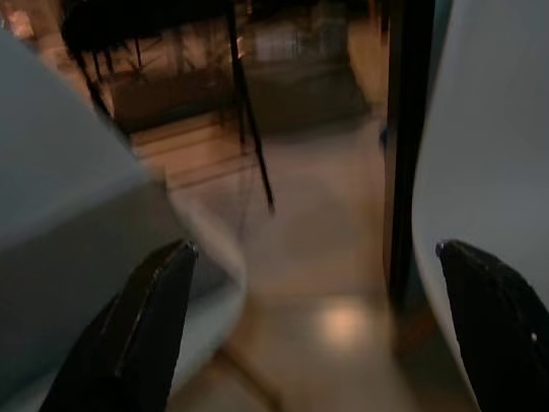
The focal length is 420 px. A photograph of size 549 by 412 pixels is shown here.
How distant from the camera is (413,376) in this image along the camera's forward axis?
90.2 cm

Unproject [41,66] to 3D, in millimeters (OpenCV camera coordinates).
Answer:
(-396, -237, 714)

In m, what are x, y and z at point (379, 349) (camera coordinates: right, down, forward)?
(0.247, 0.340, 0.964)

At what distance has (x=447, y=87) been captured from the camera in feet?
1.716

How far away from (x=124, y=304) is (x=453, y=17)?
0.541 m

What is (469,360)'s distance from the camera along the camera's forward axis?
9.5 cm

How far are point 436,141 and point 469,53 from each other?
11.5 cm

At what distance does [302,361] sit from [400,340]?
0.767 ft

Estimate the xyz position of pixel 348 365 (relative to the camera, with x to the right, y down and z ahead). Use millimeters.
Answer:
(171, 370, 945)

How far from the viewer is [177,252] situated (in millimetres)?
100

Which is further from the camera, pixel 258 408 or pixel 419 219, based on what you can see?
pixel 258 408

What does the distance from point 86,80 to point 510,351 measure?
123.4cm

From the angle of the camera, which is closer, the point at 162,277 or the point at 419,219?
the point at 162,277

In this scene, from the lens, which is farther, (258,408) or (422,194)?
(258,408)

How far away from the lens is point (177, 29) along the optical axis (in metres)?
1.035

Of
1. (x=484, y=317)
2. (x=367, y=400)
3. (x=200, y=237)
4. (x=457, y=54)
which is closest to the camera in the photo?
(x=484, y=317)

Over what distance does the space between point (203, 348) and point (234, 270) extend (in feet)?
0.377

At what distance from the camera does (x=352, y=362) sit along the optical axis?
3.117ft

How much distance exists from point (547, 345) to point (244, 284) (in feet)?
1.797

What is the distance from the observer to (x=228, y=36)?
112.3cm

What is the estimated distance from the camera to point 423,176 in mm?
566

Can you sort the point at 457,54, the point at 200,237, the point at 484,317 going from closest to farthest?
the point at 484,317
the point at 457,54
the point at 200,237

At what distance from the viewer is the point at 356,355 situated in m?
0.963
